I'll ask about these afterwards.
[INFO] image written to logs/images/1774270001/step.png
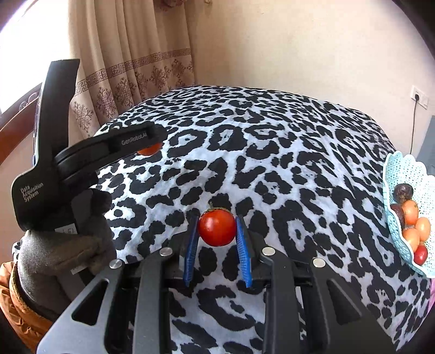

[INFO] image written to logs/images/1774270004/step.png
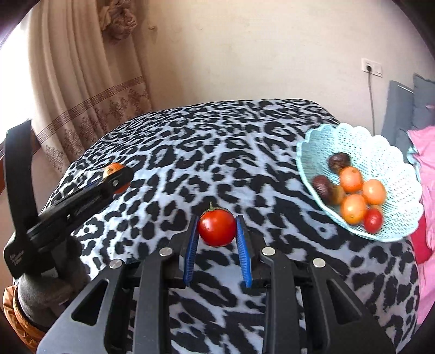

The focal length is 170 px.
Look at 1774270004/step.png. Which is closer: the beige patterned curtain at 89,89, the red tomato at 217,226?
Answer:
The red tomato.
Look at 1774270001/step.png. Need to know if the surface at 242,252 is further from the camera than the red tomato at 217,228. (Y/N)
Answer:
N.
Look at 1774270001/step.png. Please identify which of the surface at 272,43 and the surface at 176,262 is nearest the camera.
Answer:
The surface at 176,262.
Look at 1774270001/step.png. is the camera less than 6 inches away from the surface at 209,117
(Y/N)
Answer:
N.
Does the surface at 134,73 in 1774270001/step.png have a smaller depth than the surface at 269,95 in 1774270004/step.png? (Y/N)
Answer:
Y.
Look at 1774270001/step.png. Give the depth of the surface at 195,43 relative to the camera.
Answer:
34.1 inches.
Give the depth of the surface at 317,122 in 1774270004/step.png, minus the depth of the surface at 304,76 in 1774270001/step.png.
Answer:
-14.7 inches.
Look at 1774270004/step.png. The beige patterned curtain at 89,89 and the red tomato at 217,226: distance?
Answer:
39.1 inches.
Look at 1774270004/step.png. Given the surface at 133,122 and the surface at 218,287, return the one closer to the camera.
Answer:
The surface at 218,287.
